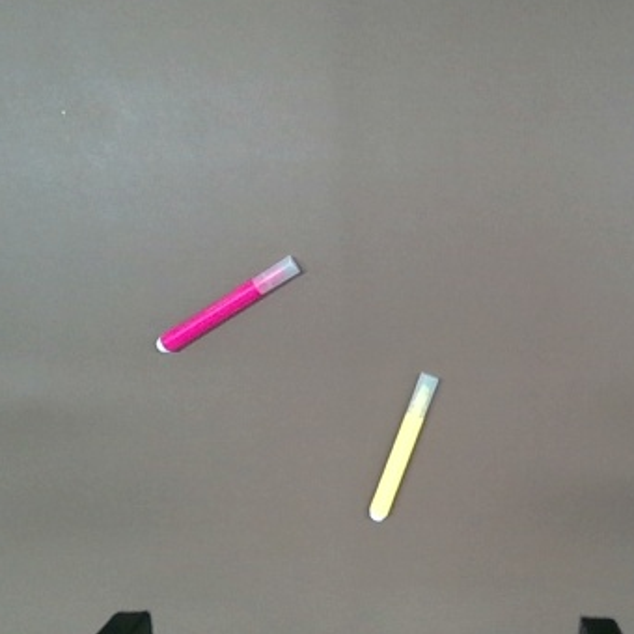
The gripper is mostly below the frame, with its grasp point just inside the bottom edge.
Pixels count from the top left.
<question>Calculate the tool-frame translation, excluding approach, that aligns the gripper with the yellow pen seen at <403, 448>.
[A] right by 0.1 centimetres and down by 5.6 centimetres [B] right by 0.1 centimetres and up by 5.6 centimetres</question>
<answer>A</answer>
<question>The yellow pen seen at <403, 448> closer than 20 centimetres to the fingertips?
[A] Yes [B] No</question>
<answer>B</answer>
